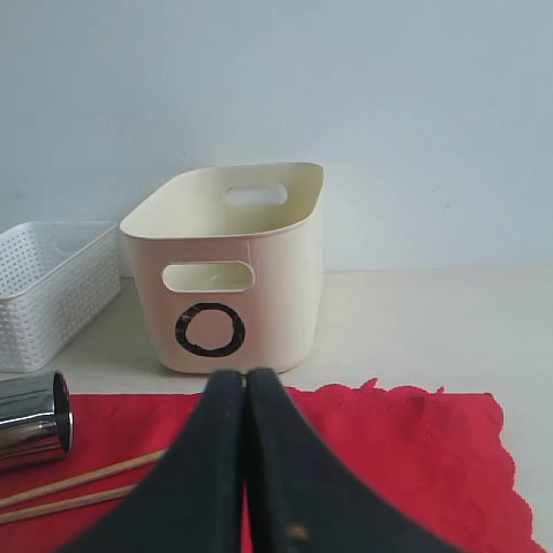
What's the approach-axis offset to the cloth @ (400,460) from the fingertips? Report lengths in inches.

8.5 inches.

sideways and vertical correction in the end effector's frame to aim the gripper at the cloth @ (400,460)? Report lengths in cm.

Go 11.3 centimeters right and 19.6 centimeters down.

